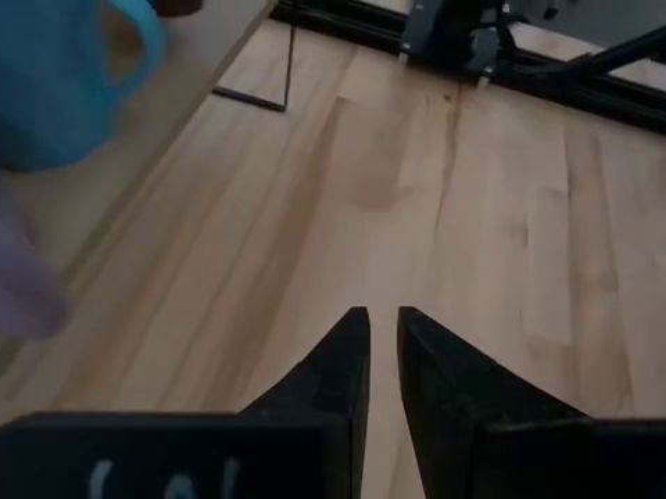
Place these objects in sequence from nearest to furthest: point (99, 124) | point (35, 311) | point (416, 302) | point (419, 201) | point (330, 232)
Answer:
point (35, 311) → point (99, 124) → point (416, 302) → point (330, 232) → point (419, 201)

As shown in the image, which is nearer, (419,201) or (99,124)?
(99,124)

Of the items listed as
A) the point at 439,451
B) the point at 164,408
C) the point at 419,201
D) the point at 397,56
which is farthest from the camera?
the point at 397,56

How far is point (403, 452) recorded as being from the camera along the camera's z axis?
12.18 inches

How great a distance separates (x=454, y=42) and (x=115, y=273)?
1.546 ft

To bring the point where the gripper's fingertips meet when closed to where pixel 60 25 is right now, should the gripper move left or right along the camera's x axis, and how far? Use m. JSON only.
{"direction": "left", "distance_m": 0.123}

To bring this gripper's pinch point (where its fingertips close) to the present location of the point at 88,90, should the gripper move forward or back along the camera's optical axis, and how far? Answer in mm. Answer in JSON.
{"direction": "forward", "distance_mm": 101}

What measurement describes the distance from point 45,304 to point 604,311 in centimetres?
42.9

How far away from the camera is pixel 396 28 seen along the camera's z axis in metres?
0.604

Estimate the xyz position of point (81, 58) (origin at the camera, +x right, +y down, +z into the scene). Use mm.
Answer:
(-110, -84, 200)

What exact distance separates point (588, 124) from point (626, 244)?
19.4 centimetres

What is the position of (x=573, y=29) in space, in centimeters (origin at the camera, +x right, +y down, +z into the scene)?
(128.7, -117.4, 234.4)

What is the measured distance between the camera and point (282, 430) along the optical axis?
0.037 m

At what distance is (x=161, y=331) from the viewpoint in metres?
0.336

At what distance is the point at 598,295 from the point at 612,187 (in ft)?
0.531

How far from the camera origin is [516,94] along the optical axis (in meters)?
0.576

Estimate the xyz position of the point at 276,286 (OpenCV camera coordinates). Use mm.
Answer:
(-46, 30, 371)

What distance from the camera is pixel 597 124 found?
56.6 centimetres

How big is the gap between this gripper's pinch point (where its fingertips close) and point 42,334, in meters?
0.108

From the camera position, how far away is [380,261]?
39.9 centimetres

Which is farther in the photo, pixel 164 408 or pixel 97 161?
pixel 164 408

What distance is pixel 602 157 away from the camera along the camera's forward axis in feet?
1.732

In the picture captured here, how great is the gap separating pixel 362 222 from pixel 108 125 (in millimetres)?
237

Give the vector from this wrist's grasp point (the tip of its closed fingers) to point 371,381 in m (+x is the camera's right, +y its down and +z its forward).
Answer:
(0.015, 0.079, 0.227)

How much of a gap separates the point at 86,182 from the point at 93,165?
11mm

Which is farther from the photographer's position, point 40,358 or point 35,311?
point 40,358

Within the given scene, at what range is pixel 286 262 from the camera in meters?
0.385
